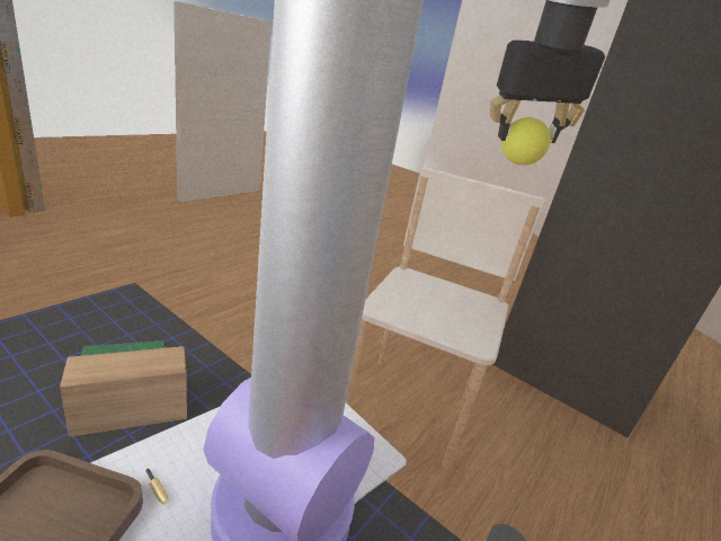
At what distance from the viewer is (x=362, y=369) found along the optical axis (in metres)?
1.835

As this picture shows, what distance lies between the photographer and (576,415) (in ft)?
5.915

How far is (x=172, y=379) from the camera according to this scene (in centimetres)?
49.8

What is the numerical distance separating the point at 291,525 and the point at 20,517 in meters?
0.262

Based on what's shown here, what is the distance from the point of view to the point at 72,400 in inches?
18.27

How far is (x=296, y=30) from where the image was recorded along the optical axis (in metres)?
0.220

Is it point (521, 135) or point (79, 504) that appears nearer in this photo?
point (79, 504)

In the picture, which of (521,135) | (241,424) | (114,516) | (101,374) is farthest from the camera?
(521,135)

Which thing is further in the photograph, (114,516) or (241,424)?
(114,516)

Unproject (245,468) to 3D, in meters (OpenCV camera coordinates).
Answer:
(-0.095, 0.163, 0.362)

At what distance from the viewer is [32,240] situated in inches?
91.22

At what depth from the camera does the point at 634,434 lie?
1.759 m

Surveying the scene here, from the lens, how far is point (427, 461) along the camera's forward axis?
4.808ft

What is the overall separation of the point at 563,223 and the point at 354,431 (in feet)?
5.068

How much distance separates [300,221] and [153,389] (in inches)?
13.68

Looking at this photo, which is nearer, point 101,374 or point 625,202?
point 101,374

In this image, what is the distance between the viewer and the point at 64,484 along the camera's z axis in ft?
1.415

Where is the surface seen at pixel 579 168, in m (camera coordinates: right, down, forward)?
(0.793, -0.369, 1.589)

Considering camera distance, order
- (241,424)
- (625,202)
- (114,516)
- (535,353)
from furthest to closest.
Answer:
1. (535,353)
2. (625,202)
3. (114,516)
4. (241,424)

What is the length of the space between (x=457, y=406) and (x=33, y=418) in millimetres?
1492

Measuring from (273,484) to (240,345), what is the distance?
1562mm

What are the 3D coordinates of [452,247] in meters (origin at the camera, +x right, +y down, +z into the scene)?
(0.332, -0.083, 1.587)

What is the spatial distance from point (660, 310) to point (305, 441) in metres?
1.630
